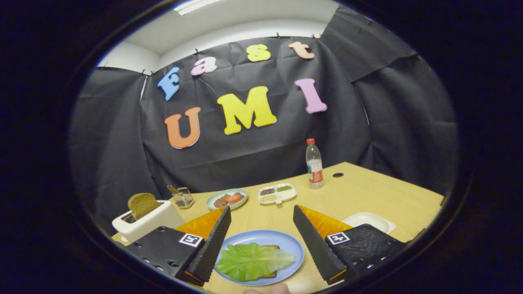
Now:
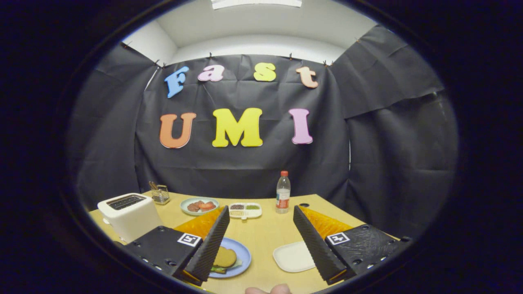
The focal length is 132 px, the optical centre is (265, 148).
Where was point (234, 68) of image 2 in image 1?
[226, 56]
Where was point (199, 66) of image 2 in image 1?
[189, 63]
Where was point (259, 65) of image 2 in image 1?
[250, 48]
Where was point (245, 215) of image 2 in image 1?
[279, 199]
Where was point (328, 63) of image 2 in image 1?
[317, 36]
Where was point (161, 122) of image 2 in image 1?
[166, 125]
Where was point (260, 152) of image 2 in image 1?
[276, 128]
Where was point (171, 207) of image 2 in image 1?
[197, 208]
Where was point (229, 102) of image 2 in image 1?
[231, 87]
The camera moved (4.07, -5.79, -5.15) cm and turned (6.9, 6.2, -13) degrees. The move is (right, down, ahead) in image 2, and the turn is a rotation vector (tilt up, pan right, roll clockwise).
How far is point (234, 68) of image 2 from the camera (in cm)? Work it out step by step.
Same point in image 1: (226, 56)
Lens distortion: too large to triangulate
Estimated depth ≈ 91.9 cm
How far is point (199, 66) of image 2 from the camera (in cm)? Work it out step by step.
Same point in image 1: (189, 63)
Lens distortion: too large to triangulate
Estimated depth ≈ 86.9 cm
